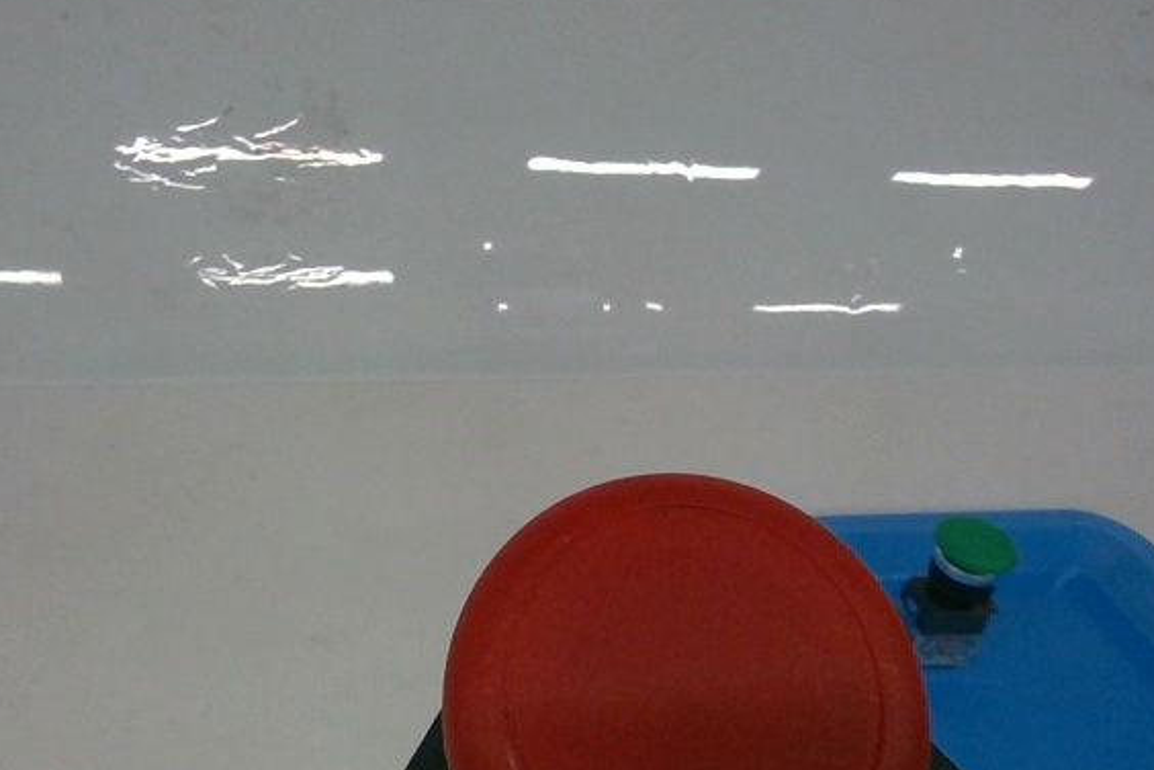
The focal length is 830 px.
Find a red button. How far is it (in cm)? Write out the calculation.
Pixel: (686, 713)
Opposite edges: (445, 697), (923, 697)
Size in pixels = 923 - 445 = 478 px
Real size ≈ 3.7 cm
Depth = focal length · real size / size in pixels = 830 · 3.7 / 478 = 6.4 cm
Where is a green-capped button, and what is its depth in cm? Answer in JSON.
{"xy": [972, 545], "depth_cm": 38.6}
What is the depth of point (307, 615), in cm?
41.7
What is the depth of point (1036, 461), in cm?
59.7
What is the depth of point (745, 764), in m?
0.062
